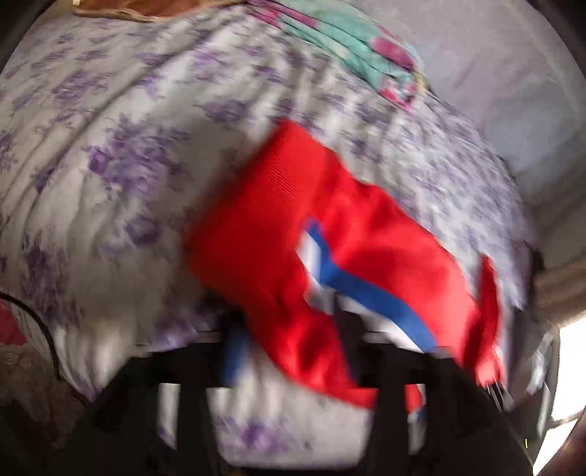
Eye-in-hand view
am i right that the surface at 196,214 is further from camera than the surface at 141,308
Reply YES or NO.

YES.

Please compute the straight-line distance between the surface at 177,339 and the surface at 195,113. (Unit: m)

0.156 meters.

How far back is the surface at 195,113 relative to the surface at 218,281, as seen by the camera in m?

0.041 meters.

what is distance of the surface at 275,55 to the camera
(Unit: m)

0.236 meters.

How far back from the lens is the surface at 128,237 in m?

0.093 meters.

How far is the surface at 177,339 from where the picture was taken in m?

0.089 meters.

